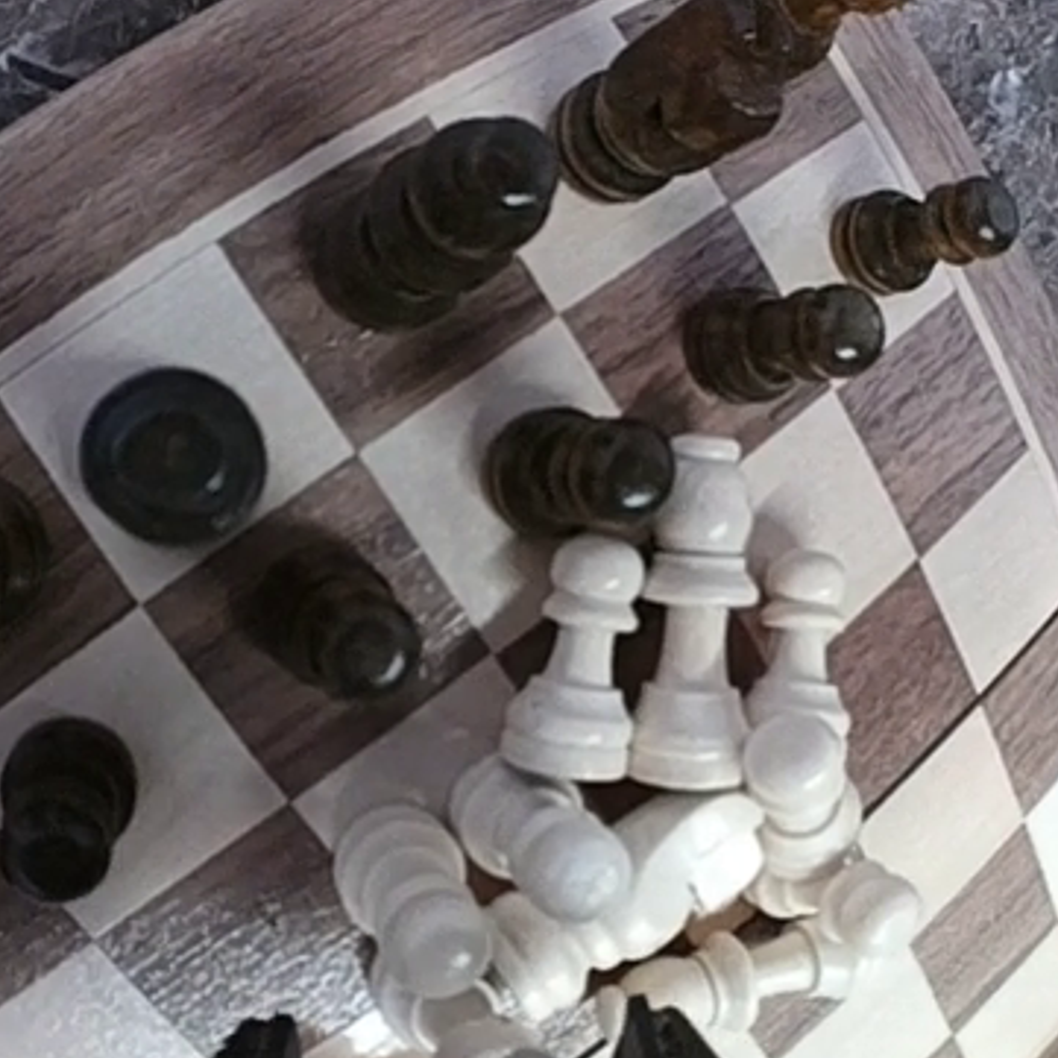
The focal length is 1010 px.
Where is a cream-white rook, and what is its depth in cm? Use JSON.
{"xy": [687, 725], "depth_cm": 11.4}
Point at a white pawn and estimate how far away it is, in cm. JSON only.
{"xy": [526, 827], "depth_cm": 10.5}
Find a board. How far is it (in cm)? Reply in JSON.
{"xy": [115, 241], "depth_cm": 10.8}
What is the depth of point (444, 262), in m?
0.09
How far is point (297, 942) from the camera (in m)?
0.12
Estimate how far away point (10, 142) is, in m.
0.10
